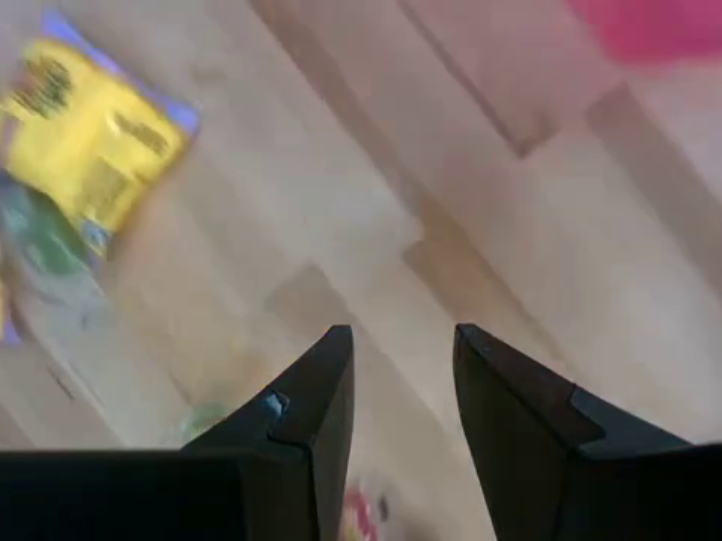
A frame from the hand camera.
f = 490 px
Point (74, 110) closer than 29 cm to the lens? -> yes
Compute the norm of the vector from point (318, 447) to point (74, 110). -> roughly 19.4 cm
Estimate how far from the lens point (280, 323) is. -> roughly 20.8 cm
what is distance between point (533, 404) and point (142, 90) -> roughly 19.6 cm
